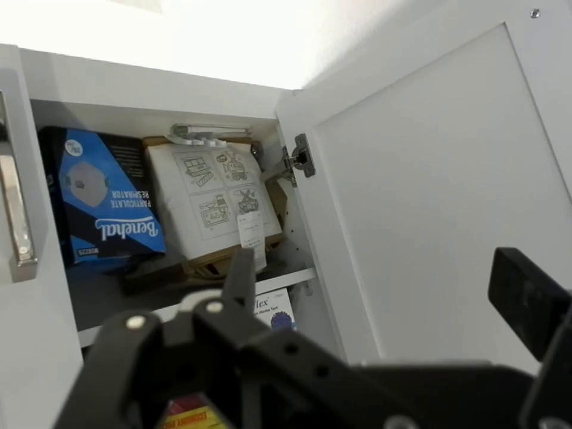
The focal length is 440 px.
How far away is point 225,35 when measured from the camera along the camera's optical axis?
867 millimetres

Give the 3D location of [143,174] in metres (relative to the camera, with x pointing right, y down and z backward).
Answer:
(-0.197, -0.055, -0.605)

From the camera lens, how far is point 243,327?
10.5 centimetres

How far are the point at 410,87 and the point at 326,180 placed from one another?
0.168m

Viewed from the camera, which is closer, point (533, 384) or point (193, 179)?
point (533, 384)

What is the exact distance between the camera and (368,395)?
75mm

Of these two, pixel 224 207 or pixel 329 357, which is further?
pixel 224 207

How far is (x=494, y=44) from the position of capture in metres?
0.477

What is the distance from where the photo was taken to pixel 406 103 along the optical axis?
1.788 ft

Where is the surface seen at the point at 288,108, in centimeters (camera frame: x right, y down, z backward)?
(0.4, -16.2, -66.4)

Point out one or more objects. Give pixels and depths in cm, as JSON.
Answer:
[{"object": "pale pack", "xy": [214, 197], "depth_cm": 64.0}, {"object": "blue Benehal box", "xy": [110, 193], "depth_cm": 54.9}]

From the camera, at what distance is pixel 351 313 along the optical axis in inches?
24.08

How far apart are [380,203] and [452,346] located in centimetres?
19.6

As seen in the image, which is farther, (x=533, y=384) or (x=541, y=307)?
(x=541, y=307)

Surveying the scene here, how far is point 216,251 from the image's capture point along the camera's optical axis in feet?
2.004

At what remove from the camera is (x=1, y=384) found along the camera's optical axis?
33.8 cm

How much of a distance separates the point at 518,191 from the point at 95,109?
0.483 m

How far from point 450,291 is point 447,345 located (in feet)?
0.218
